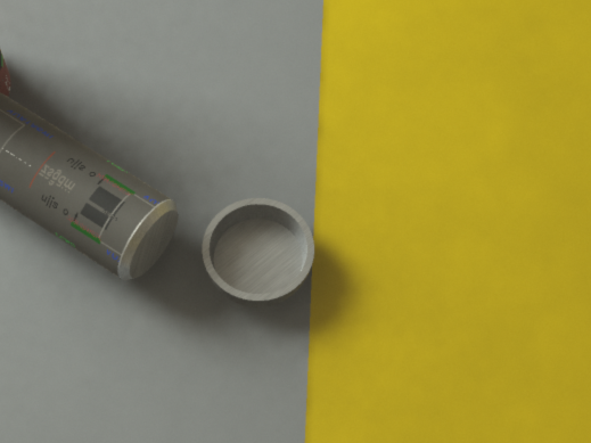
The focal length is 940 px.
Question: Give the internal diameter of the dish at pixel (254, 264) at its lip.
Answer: 0.056 m

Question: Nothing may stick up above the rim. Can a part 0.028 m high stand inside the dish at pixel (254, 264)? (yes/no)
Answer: no

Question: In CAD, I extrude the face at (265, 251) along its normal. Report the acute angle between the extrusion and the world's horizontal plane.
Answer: 90 degrees

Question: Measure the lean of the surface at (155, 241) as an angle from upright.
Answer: 0 degrees

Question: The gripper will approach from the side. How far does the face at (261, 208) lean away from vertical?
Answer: 9 degrees

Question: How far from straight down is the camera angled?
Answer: 25 degrees

